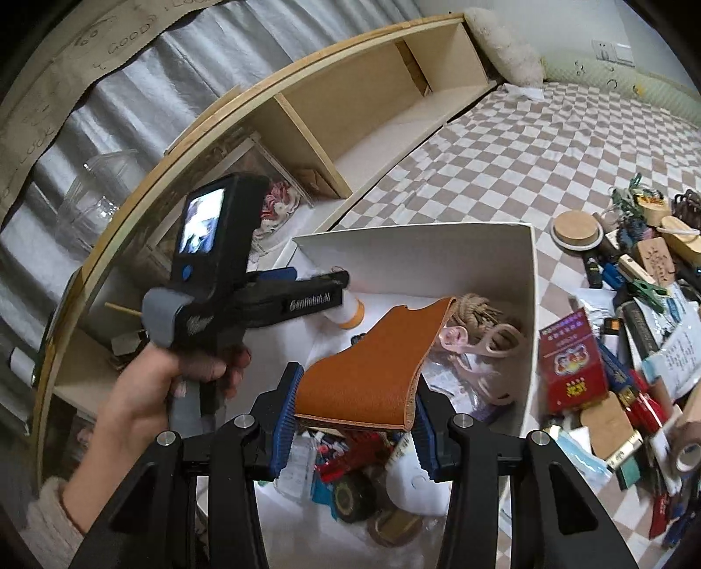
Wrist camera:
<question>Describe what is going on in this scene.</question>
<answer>A gripper holds a brown, leather-like piece over a white box containing scissors, coiled cord and other small items. A hand on the left grips a black handheld device with a small lit screen. Many assorted small objects are spread over a checked surface on the right, and a wooden shelf runs along the left.</answer>
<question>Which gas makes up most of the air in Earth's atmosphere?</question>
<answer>Nitrogen</answer>
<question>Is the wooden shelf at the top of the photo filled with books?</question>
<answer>No, there are no books on it.</answer>
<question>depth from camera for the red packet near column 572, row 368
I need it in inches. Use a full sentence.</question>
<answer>The camera is separated from the red packet near column 572, row 368 by 6.8 in.</answer>
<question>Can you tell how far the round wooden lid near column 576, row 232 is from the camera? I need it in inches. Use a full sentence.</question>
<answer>The scene depth at the round wooden lid near column 576, row 232 is 9.9 in.</answer>
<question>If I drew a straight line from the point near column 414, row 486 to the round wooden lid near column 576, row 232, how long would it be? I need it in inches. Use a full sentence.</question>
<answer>The real-world distance between the point near column 414, row 486 and the round wooden lid near column 576, row 232 is approximately 13.5 in.</answer>
